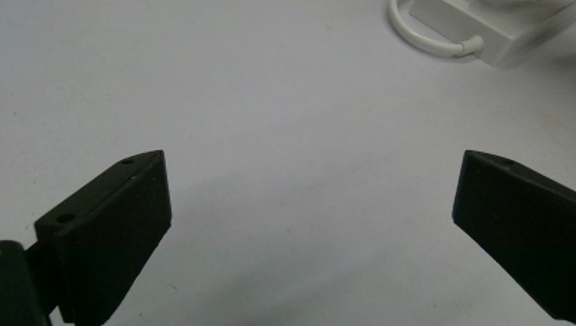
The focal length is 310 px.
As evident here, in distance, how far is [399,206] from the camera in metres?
0.157

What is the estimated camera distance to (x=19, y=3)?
0.215 metres

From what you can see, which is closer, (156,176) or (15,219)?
(156,176)

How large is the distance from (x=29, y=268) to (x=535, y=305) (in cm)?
18.0

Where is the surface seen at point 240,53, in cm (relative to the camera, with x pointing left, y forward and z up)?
(3.2, 21.3, 7.5)

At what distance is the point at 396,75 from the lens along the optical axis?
0.720ft

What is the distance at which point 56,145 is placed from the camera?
0.154 meters

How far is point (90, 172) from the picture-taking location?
148 mm

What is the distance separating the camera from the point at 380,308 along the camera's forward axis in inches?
5.03

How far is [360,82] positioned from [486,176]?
0.455 ft

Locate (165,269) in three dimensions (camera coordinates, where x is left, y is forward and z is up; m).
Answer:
(0.050, 0.127, -0.043)

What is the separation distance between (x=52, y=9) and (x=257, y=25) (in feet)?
0.470

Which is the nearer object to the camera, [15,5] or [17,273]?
[17,273]

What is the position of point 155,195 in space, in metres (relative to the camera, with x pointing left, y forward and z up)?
(0.035, 0.083, -0.009)

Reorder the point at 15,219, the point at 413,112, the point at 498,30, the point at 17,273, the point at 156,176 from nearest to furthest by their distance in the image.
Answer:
1. the point at 17,273
2. the point at 156,176
3. the point at 15,219
4. the point at 413,112
5. the point at 498,30

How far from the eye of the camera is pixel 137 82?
185mm

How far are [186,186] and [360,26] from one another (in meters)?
0.193

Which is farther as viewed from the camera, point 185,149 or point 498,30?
point 498,30

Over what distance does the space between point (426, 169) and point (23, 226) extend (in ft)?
0.638

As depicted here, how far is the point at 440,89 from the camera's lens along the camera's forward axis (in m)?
0.216

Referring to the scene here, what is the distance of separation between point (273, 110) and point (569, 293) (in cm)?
15.0

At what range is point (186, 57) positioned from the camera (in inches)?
8.00

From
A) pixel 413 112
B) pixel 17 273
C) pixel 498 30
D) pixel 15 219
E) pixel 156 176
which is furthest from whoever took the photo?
pixel 498 30
